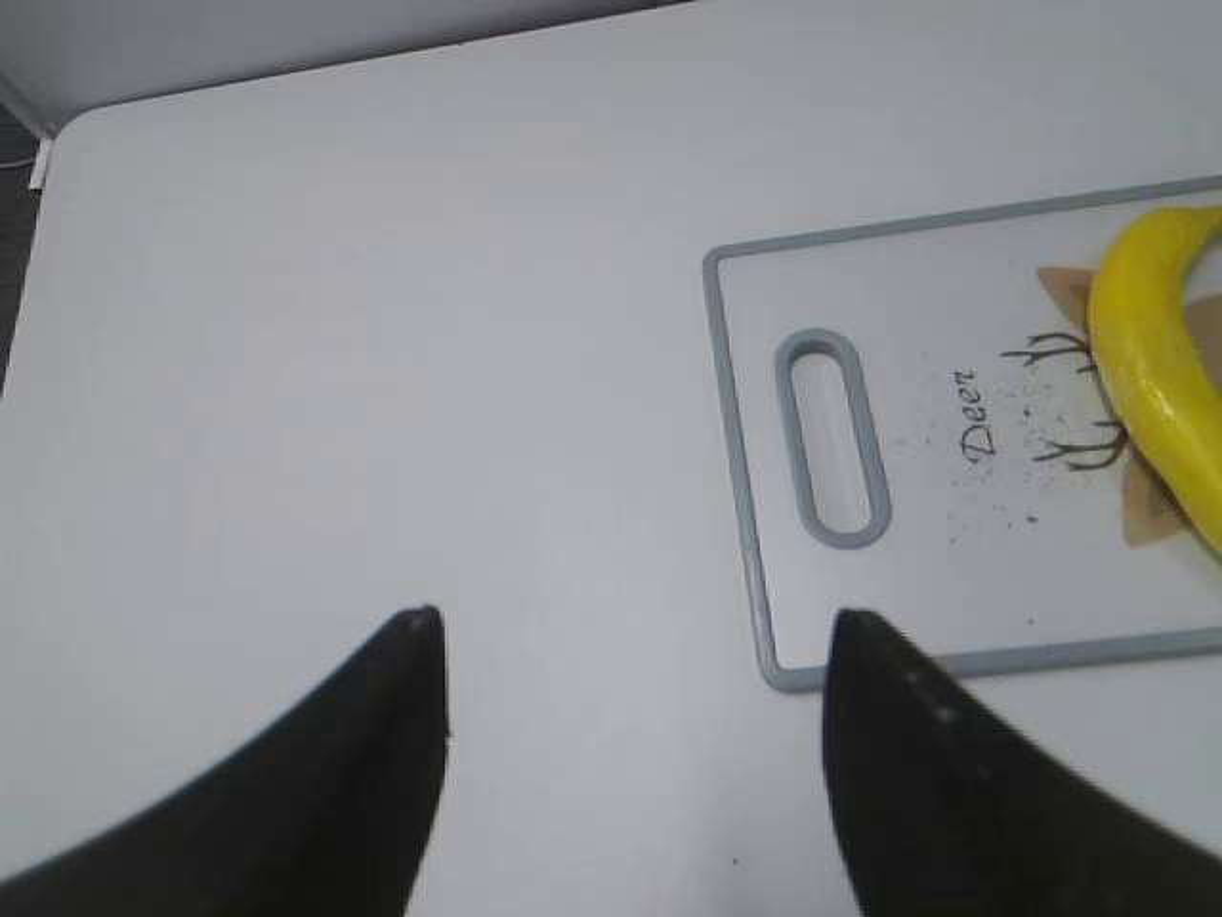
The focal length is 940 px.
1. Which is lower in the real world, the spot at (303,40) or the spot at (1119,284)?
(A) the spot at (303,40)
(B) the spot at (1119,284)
A
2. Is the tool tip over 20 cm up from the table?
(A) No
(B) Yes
B
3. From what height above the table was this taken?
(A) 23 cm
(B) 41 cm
B
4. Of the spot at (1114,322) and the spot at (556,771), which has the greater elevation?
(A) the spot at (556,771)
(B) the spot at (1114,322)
B
